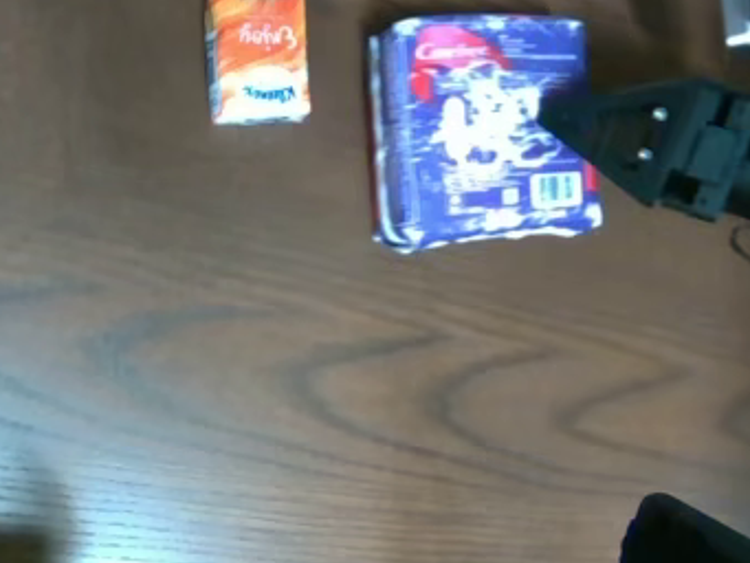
Please give the horizontal and the vertical move that line up the jaws with the orange packet located at <258, 60>. (Unit: inches) Answer: 0.4 inches to the left, then 0.3 inches up
Distance the end effector must still advance to draw level with the orange packet located at <258, 60>, in inches? Answer: 13.1 inches
What side-to-side motion aligns the claw with the purple packet located at <482, 179>, in inches? Answer: 4.5 inches to the right
How far past the fingertips, in the pointing direction, is the purple packet located at <482, 179>, in inches? Answer: 12.5 inches
